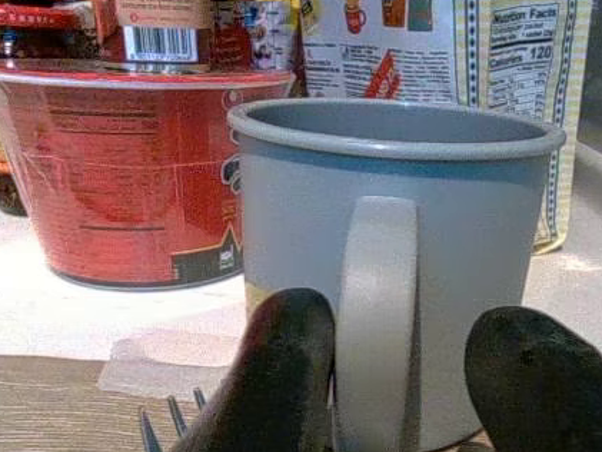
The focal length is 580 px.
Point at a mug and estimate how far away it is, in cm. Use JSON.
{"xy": [395, 206], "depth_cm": 12.4}
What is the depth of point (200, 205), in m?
0.229
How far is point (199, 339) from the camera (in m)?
0.199
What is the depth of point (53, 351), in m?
0.186
